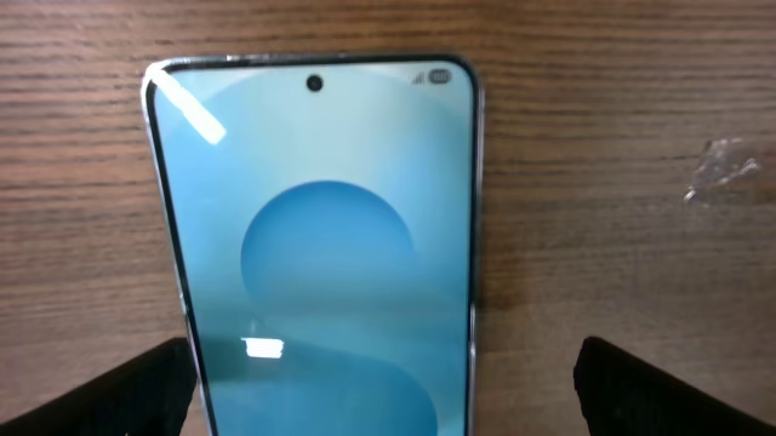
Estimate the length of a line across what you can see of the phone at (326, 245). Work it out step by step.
Actual size ≈ 7.6 cm
Opposite edges: (172, 245), (477, 245)
Apparent size = 477 - 172 = 305 px
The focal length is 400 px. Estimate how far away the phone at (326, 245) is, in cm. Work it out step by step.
Distance = focal length × actual size / apparent size = 400 × 7.6 / 305 = 10.0 cm
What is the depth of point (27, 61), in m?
0.084
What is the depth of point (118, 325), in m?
0.102
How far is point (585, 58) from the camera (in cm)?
9.5
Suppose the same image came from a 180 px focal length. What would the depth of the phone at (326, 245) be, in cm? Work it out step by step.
Distance = focal length × actual size / apparent size = 180 × 7.6 / 305 = 4.5 cm
